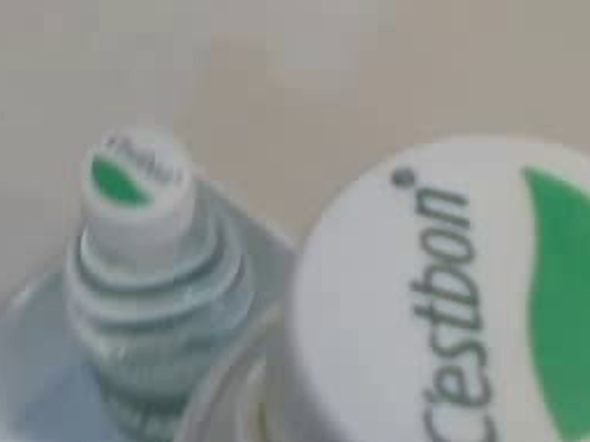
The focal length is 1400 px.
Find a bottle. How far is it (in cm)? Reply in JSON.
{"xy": [158, 281], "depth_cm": 40.7}
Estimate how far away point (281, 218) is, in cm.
58.2
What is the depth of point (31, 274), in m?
0.587
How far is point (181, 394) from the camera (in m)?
0.455
